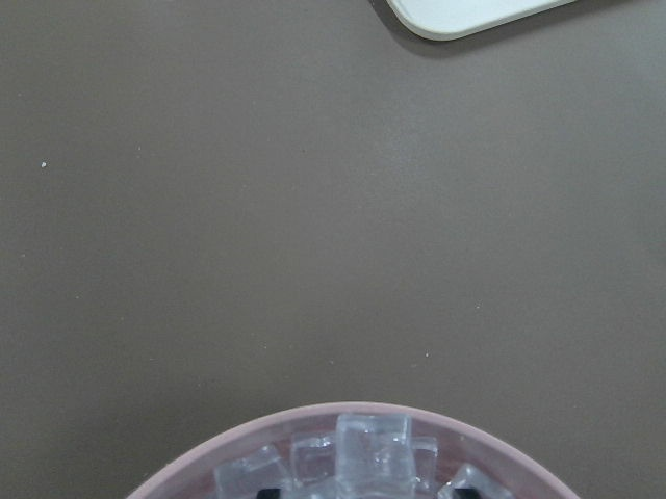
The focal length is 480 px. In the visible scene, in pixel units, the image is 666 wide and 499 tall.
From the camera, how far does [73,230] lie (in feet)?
0.93

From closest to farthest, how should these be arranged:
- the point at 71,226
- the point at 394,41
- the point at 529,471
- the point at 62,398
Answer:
the point at 529,471 → the point at 62,398 → the point at 71,226 → the point at 394,41

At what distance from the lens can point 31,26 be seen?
1.118 feet

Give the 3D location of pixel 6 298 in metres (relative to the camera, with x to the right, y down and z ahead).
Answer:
(-0.179, 0.025, 0.264)

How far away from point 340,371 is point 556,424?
117mm

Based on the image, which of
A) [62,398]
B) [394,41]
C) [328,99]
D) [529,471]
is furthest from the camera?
[394,41]

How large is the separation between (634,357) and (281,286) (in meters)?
0.20

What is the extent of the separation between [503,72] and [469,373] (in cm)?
22.1

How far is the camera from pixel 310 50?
0.35 m

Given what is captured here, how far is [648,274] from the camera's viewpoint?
0.29 metres

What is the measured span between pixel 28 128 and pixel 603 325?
0.37 m

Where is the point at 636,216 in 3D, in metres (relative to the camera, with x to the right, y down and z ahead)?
(0.194, -0.023, 0.309)

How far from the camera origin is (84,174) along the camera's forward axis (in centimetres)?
29.7

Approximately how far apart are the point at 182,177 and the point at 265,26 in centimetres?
13.8

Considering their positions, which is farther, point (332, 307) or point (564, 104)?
point (564, 104)

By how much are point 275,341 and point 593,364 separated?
0.581 feet

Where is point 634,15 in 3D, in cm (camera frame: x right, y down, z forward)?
(24.0, -19.0, 38.4)

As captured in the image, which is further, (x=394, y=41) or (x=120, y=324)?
(x=394, y=41)

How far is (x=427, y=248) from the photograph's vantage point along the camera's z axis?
0.954 ft

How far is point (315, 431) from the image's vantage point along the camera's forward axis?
16.5 cm

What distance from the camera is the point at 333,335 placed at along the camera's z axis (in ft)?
0.88

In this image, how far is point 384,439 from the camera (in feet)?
0.54

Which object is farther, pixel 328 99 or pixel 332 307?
pixel 328 99
